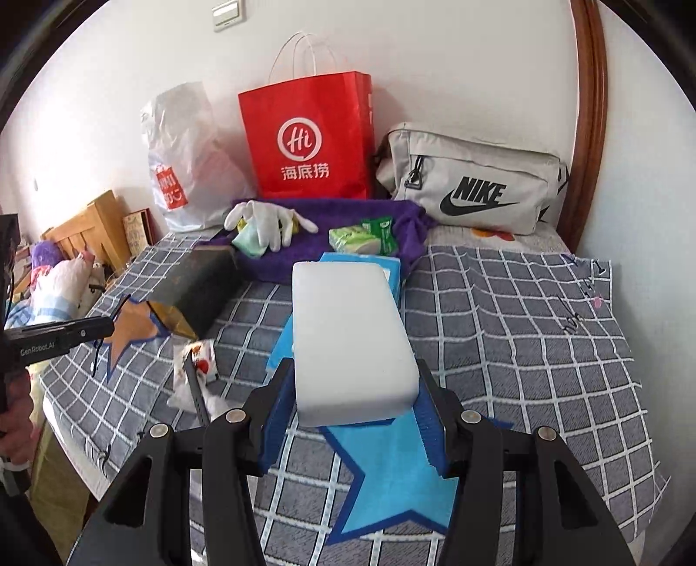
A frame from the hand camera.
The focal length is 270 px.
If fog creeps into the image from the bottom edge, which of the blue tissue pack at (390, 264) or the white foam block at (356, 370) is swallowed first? the white foam block
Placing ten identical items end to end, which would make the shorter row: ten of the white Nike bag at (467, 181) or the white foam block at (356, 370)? the white foam block
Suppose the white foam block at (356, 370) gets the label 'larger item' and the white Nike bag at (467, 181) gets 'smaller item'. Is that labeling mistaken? yes
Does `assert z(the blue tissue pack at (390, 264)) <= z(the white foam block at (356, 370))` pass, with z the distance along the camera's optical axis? no
